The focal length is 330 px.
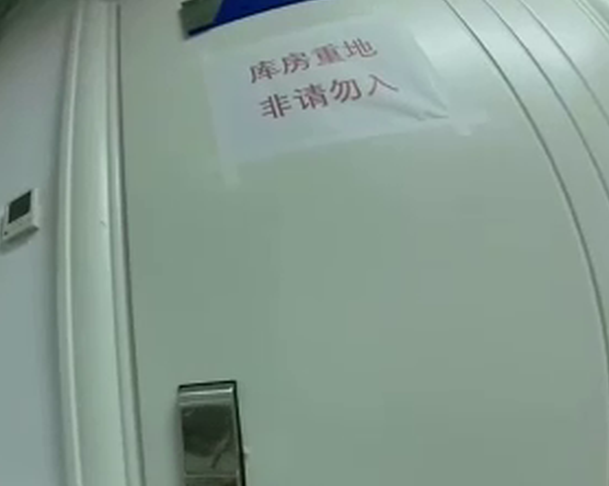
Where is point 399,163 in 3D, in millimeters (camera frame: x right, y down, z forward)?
(112, -94, 424)

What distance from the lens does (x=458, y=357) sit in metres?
0.339

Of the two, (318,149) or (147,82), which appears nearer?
(318,149)

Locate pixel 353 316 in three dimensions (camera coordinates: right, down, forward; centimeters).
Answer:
(5.3, 7.3, 35.8)

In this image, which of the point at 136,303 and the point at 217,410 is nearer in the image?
the point at 217,410

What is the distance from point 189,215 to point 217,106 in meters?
0.176

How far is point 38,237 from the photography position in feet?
1.424

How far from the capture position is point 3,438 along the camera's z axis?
0.297 metres

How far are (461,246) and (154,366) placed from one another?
0.371 m

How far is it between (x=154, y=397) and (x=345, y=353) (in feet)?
0.732

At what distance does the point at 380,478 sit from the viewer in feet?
0.959

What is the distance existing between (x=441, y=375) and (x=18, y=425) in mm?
568

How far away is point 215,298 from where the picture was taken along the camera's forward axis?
0.371m

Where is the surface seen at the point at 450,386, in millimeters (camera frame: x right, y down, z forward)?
(154, 131, 328)

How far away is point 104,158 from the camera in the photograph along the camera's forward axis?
1.530 feet

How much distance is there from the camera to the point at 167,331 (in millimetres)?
357

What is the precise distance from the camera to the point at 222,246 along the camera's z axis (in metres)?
0.396

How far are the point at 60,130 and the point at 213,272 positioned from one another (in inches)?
17.14

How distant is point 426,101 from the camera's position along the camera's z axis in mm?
459

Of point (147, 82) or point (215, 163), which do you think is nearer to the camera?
point (215, 163)

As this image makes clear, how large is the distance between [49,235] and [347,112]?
1.536 feet
